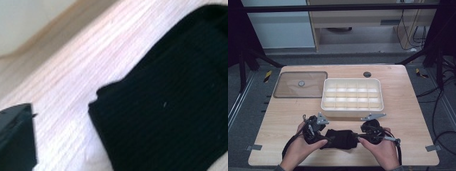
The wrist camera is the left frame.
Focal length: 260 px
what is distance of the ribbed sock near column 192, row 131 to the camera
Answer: 15.9 cm
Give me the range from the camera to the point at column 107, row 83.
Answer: 18.9 cm
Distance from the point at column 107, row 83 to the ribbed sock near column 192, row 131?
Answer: 6.9 cm
